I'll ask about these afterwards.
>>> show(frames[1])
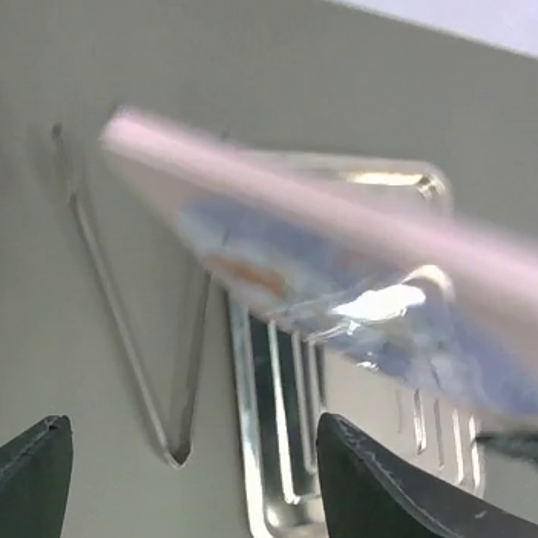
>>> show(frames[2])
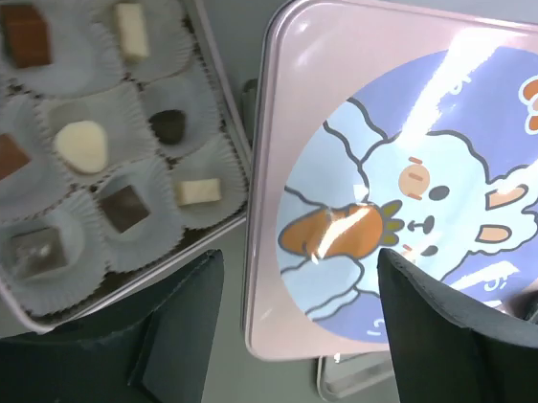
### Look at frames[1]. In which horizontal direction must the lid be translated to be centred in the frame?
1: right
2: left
2: left

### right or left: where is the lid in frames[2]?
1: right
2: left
1: right

